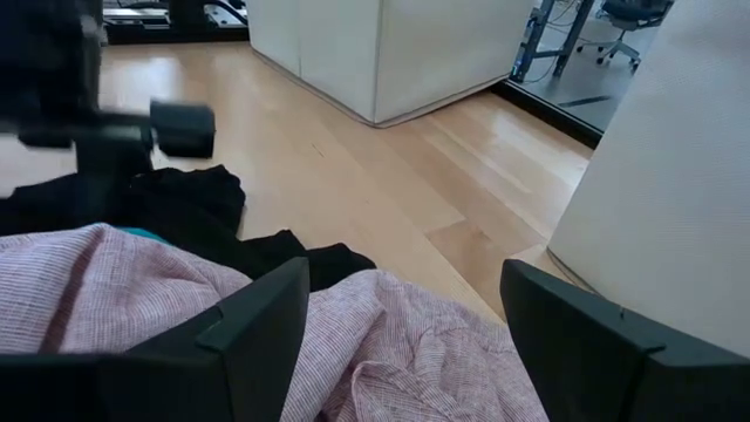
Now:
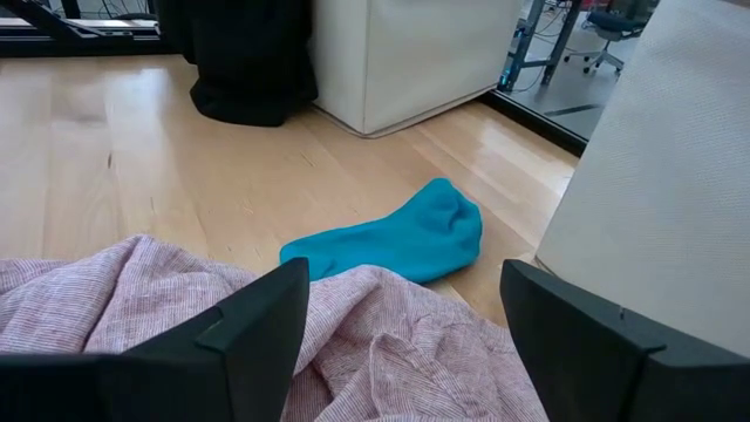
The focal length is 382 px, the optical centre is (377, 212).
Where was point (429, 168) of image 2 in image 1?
[440, 158]
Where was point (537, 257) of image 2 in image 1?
[548, 248]
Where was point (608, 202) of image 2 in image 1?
[624, 193]
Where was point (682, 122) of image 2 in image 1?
[705, 111]
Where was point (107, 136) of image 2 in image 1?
hidden
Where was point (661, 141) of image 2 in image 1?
[681, 130]
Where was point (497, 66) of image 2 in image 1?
[510, 55]
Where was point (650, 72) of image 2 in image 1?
[673, 58]
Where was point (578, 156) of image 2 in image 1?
[592, 147]
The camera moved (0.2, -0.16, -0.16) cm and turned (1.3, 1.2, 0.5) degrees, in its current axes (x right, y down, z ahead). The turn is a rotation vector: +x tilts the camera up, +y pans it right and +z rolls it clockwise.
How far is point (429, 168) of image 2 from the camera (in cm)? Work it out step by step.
Match in image 1: (440, 158)
Lens distortion: small
Without the rotation = (440, 158) rotated by (-1.3, -1.2, -0.5) degrees = (431, 166)
Disparity in x = 431 − 429 = 2 px, too small to triangulate
Depth ≈ 41.0 cm
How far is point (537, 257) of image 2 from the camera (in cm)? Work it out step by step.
Match in image 1: (548, 248)
Lens distortion: small
Without the rotation = (548, 248) rotated by (-1.3, -1.2, -0.5) degrees = (539, 255)
Disparity in x = 539 − 537 = 2 px, too small to triangulate
Depth ≈ 31.5 cm
